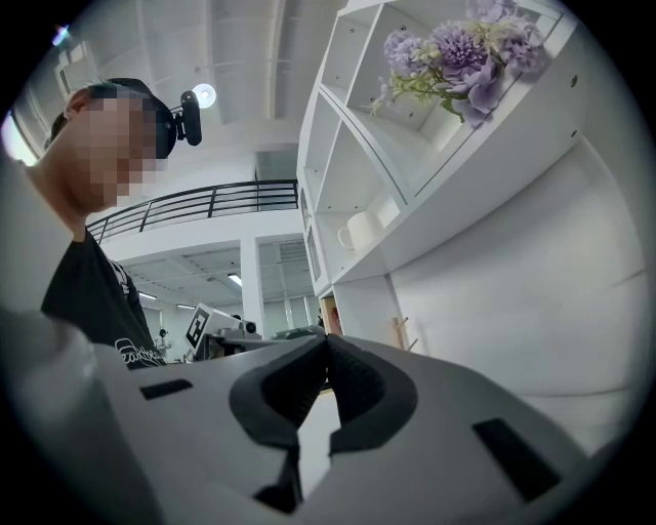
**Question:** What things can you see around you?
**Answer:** Person, white shelves, purple flowers, white mug, black railing

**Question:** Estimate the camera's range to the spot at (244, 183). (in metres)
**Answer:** Estimated at 2.50 meters.

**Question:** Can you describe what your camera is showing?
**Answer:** A person in a black shirt and cap stands to the left of a white shelf unit holding a mug and purple flowers, with your black gripper jaws in front and a railed upper level behind.

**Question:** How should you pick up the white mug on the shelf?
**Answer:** Gently, by its handle or rim

